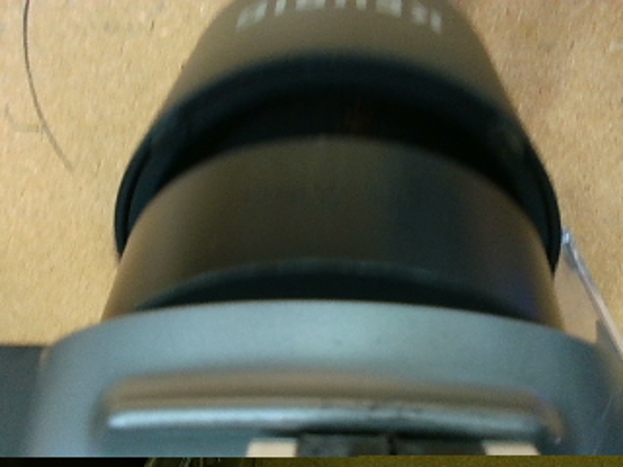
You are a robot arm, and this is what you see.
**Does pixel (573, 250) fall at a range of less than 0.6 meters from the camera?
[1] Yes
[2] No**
[1] Yes

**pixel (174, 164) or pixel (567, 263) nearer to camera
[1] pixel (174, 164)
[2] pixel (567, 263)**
[1] pixel (174, 164)

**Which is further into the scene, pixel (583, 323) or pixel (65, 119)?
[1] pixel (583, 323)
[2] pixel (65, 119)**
[2] pixel (65, 119)

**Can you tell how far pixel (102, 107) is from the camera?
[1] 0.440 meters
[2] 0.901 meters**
[1] 0.440 meters

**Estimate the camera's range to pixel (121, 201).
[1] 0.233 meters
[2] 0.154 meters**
[2] 0.154 meters

